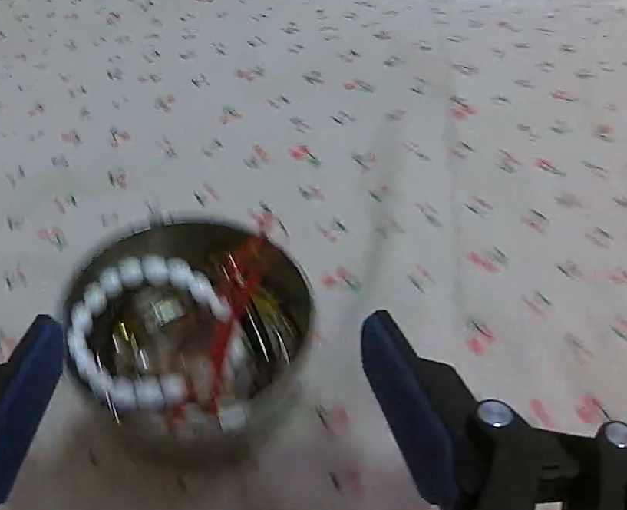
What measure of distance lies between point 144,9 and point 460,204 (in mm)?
356

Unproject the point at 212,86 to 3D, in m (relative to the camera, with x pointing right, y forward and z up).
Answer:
(-0.070, 0.317, 0.120)

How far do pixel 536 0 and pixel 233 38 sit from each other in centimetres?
32.0

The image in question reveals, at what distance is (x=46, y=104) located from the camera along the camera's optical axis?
0.309m

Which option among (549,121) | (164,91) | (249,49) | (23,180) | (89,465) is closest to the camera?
(89,465)

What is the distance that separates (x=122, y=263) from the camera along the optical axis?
0.621 feet

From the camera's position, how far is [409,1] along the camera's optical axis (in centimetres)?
40.4

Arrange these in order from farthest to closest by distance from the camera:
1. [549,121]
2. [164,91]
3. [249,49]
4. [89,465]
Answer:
[249,49] → [164,91] → [549,121] → [89,465]

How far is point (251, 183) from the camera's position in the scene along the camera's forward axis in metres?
0.269

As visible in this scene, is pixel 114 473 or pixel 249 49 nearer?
pixel 114 473

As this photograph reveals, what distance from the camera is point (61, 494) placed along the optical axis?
0.154 m

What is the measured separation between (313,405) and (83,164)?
20.2 centimetres

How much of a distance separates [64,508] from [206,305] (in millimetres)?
105

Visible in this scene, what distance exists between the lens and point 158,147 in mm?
281

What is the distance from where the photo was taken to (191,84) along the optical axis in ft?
1.038

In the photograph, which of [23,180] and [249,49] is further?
[249,49]

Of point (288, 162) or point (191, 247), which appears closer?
point (191, 247)

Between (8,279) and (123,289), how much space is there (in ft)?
0.301

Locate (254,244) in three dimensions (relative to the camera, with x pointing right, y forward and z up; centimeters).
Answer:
(-2.4, 19.3, 0.4)

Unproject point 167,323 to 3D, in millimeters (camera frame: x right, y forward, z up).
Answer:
(-58, 185, -29)

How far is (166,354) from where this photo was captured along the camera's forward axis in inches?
7.05

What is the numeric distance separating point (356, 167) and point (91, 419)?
0.195 metres

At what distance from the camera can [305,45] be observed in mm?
343
